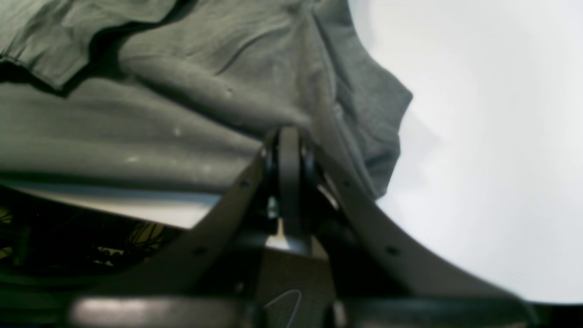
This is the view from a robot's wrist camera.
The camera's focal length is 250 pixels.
3D distance between the spot at pixel <318, 171> and the spot at pixel <317, 164>: 3 mm.
depth of the spot at pixel <317, 164>: 93 mm.
more distant of the spot at pixel <318, 171> / the spot at pixel <233, 216>: The spot at pixel <318, 171>.
point-to-point distance the spot at pixel <233, 216>–the spot at pixel <346, 203>: 33 mm.
closest to lens, the spot at pixel <224, 234> or the spot at pixel <324, 168>: The spot at pixel <224, 234>.
